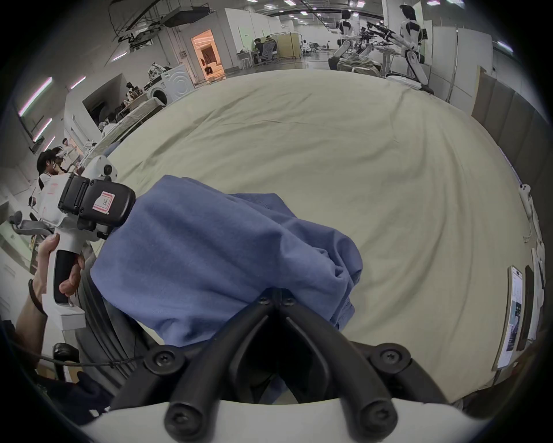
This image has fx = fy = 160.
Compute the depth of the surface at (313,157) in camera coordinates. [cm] The surface at (313,157) sits about 18.6 cm away.
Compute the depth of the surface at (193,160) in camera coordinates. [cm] The surface at (193,160) sits about 22.9 cm away.
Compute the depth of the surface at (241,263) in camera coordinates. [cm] The surface at (241,263) sits about 11.0 cm away.
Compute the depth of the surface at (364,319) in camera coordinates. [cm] The surface at (364,319) sits about 10.0 cm away.
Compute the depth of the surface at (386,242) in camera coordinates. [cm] The surface at (386,242) sits about 11.9 cm away.
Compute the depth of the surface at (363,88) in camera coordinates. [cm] The surface at (363,88) sits about 35.1 cm away.
